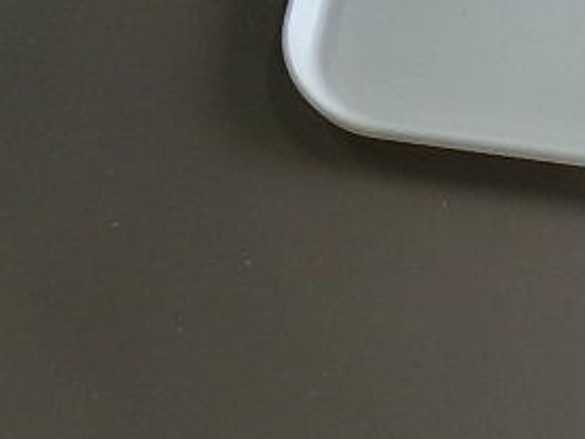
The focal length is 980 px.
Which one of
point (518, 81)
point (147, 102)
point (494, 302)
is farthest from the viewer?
point (147, 102)

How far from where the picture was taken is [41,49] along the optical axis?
0.35 metres

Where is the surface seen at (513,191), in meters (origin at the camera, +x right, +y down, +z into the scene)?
(0.069, -0.009, 0.303)

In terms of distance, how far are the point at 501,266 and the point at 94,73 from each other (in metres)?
0.15

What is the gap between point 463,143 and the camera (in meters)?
0.30

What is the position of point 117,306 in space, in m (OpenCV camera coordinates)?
(-0.054, 0.027, 0.315)

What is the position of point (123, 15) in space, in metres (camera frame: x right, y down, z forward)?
(-0.055, -0.067, 0.352)

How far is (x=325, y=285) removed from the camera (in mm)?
305

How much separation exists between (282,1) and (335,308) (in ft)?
0.36

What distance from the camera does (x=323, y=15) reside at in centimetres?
33.4

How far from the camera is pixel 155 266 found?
31.8cm

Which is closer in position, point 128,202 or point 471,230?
point 471,230

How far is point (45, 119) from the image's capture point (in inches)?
13.51

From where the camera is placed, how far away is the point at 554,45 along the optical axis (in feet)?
1.04

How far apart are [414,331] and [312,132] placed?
0.07 meters

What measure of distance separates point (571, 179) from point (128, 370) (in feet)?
0.49

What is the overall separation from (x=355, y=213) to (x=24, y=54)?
0.416 ft

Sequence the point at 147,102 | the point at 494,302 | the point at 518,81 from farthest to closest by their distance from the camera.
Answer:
the point at 147,102 → the point at 518,81 → the point at 494,302

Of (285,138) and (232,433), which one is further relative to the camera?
(285,138)

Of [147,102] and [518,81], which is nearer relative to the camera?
[518,81]

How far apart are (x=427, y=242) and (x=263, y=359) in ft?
0.20

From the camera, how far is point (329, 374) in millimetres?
295

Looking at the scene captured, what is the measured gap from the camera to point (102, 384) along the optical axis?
1.009 ft
